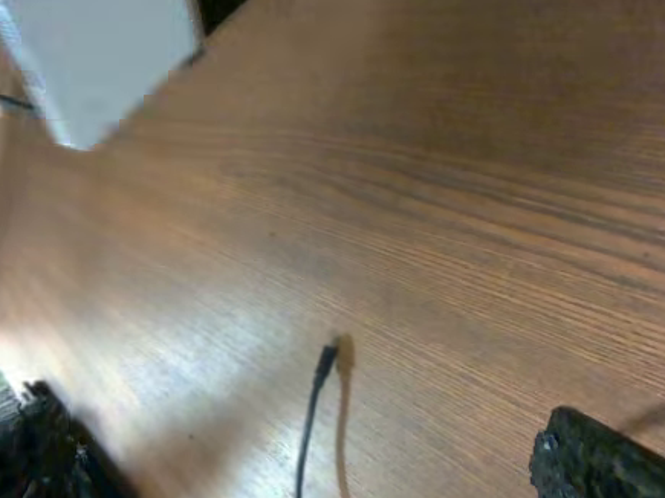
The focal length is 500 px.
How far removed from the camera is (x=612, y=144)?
21.8 centimetres

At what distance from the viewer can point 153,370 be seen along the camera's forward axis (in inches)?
17.56

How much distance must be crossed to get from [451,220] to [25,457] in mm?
223

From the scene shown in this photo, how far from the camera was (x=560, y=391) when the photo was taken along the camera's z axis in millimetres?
223

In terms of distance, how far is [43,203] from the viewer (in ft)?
2.232

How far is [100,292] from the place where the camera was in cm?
53.2

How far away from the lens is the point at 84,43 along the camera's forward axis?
0.544ft

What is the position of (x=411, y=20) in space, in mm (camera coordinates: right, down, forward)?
(47, -135, 293)

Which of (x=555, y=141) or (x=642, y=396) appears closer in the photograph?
(x=642, y=396)

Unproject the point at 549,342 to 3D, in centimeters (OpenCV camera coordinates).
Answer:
(9.8, 4.2, 22.7)

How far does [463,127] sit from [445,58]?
0.141 ft

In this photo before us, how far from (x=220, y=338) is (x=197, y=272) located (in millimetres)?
63

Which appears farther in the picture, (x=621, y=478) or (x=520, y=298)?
(x=520, y=298)

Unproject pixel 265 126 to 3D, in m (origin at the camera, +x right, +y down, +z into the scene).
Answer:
(-0.051, -0.093, 0.373)

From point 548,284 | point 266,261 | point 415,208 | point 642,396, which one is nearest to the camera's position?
point 642,396

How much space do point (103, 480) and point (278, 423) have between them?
268mm

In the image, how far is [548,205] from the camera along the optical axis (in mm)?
233

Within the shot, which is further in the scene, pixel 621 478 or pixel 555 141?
pixel 555 141

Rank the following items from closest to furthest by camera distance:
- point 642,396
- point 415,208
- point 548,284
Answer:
point 642,396 → point 548,284 → point 415,208

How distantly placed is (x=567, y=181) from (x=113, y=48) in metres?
0.198

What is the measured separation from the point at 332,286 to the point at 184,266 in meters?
0.173

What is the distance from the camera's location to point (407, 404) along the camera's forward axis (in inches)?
10.73

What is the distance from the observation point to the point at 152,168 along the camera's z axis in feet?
1.584
